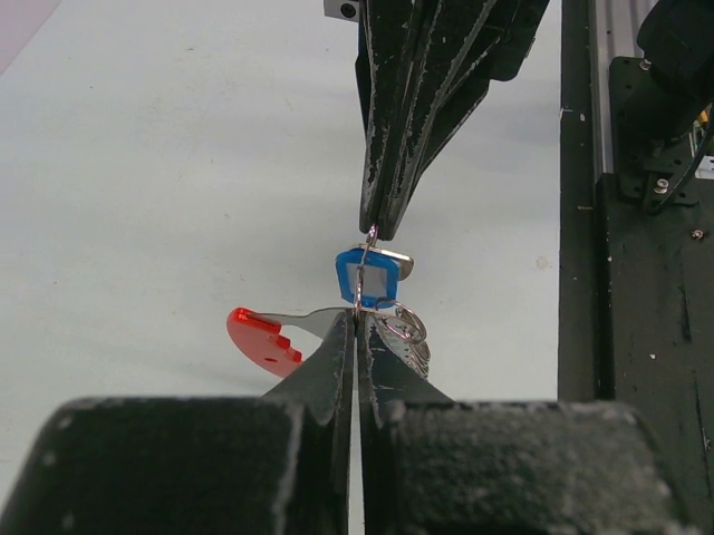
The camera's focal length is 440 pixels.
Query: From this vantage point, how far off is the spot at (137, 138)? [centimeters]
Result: 50.8 cm
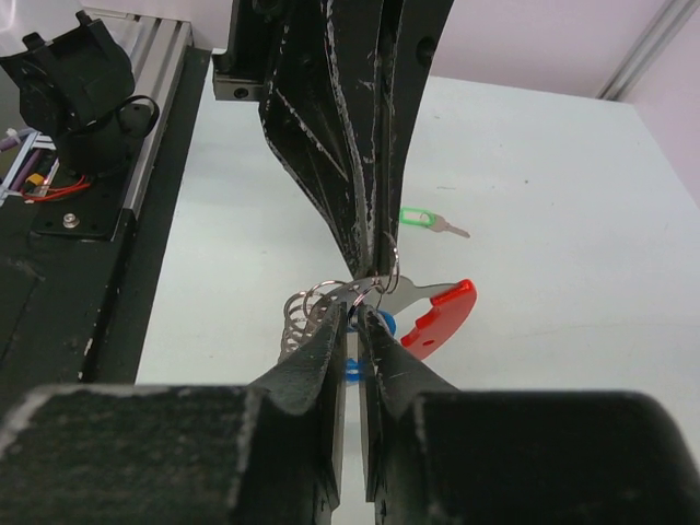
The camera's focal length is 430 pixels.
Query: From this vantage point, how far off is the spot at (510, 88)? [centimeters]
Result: 68.6 cm
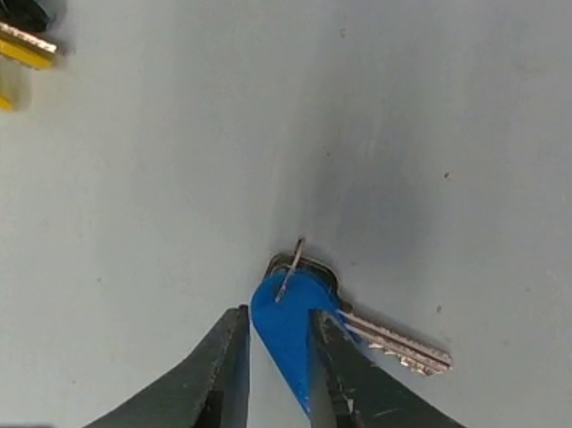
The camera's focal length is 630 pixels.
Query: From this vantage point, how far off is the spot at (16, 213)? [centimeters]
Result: 18.7 cm
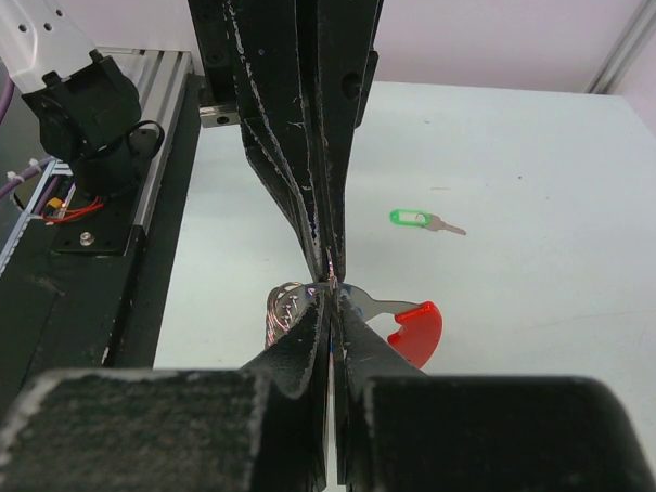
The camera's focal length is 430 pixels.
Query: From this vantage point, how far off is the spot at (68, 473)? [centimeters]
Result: 3.0 cm
